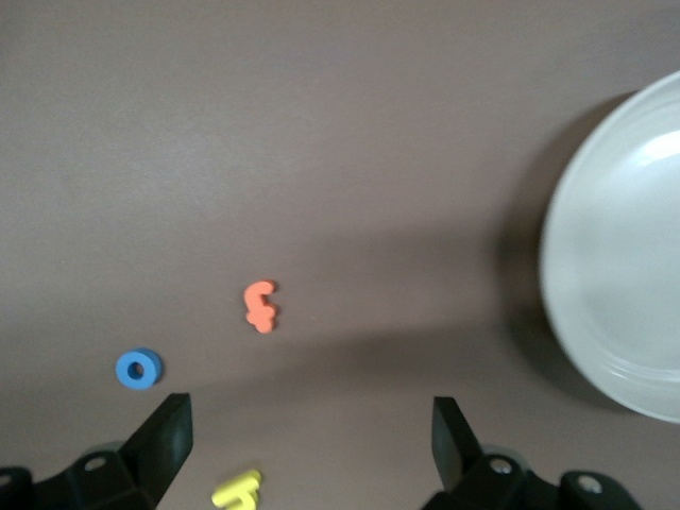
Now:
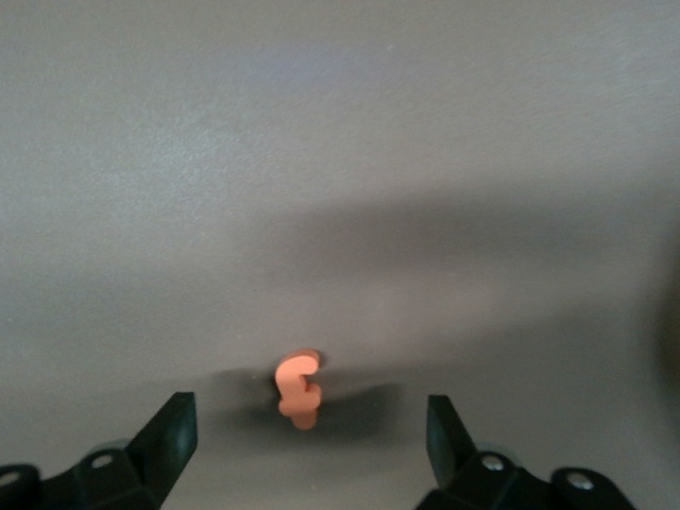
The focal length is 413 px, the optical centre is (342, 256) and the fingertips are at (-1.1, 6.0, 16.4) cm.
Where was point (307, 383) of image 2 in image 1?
[265, 301]
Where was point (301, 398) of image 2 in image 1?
[261, 311]
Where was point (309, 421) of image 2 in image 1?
[267, 326]
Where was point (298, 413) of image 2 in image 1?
[259, 321]
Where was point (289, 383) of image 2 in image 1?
[253, 300]
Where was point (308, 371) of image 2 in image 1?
[266, 292]
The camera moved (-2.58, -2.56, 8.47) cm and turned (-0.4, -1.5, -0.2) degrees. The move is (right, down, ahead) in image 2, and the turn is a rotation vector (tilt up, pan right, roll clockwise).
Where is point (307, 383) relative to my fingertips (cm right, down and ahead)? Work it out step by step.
Match in image 1: (265, 301)
Lens distortion: small
Corrected for the turn = (265, 301) rotated by (0.4, 1.5, 0.2) degrees = (276, 298)
Parallax in y = 298 − 383 = -85 px
Pixels from centre = 298 − 256 = 42 px
Depth = (focal length × move down − pixels from centre × move ahead) / parallax = (413 × (-2.56) − 42 × 8.47) / (-85) = (-1057.28 − 355.74) / (-85) = -1413.02 / (-85) = 16.6 cm
Right of the camera = (x − centre x) × depth / focal length = (307 − 342) × 16.6 / 413 = -1.4 cm
Down from the camera = (y − centre y) × depth / focal length = (383 − 256) × 16.6 / 413 = 5.1 cm
Offset = (right, down, depth) − fingertips = (-1.4, 5.1, 16.6) − (-1.1, 6.0, 16.4) = (-0.3, -0.9, 0.2) cm
Between the fingers? yes
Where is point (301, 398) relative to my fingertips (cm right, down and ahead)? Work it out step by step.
Match in image 1: (261, 311)
Lens distortion: small
Corrected for the turn = (261, 311) rotated by (0.4, 1.5, 0.2) degrees = (272, 308)
Parallax in y = 308 − 398 = -90 px
Pixels from centre = 308 − 256 = 52 px
Depth = (focal length × move down − pixels from centre × move ahead) / parallax = (413 × (-2.56) − 52 × 8.47) / (-90) = (-1057.28 − 440.44) / (-90) = -1497.72 / (-90) = 16.6 cm
Right of the camera = (x − centre x) × depth / focal length = (301 − 342) × 16.6 / 413 = -1.6 cm
Down from the camera = (y − centre y) × depth / focal length = (398 − 256) × 16.6 / 413 = 5.7 cm
Offset = (right, down, depth) − fingertips = (-1.6, 5.7, 16.6) − (-1.1, 6.0, 16.4) = (-0.5, -0.3, 0.2) cm
Between the fingers? yes
